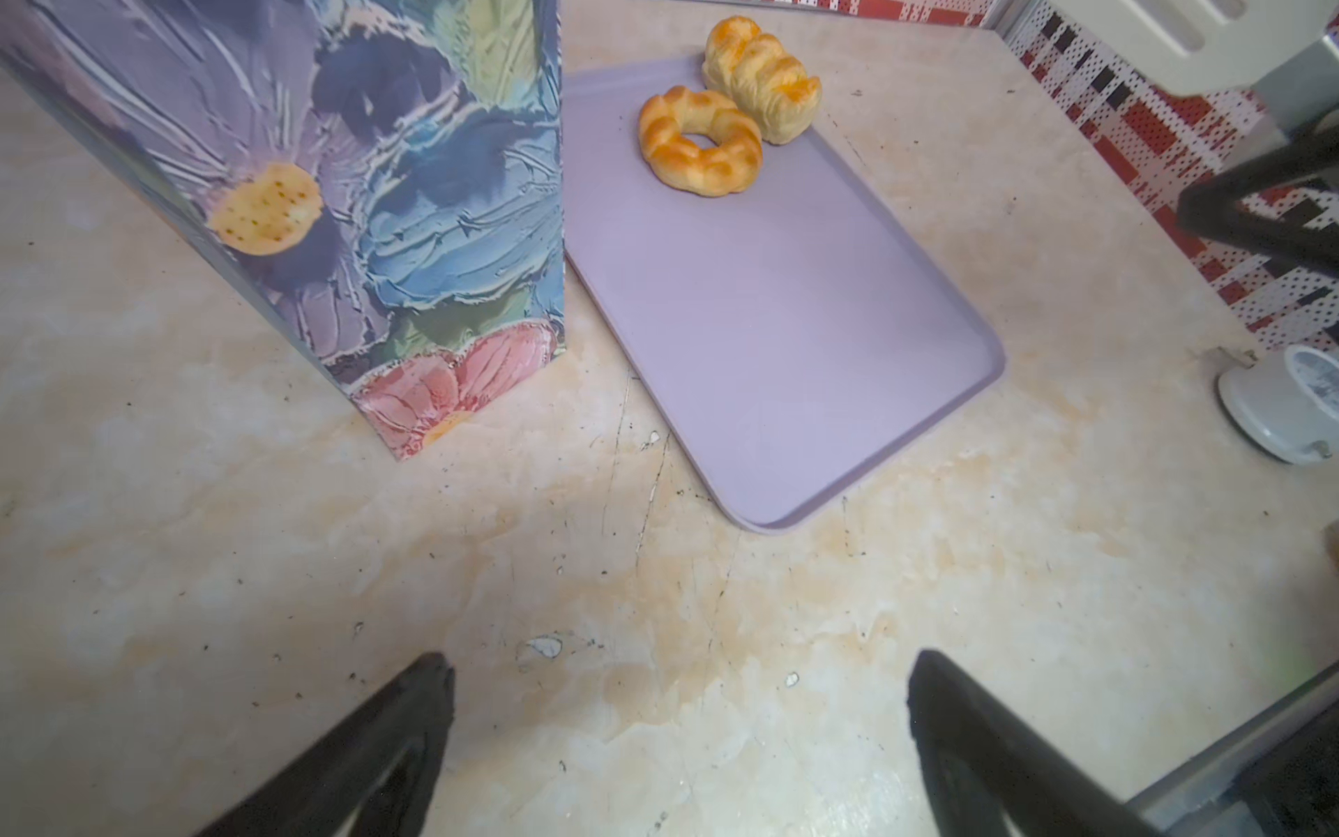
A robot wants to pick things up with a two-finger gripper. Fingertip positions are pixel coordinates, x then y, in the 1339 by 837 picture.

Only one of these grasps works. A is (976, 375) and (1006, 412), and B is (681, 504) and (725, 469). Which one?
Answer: B

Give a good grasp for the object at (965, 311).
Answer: [[884, 416], [928, 469]]

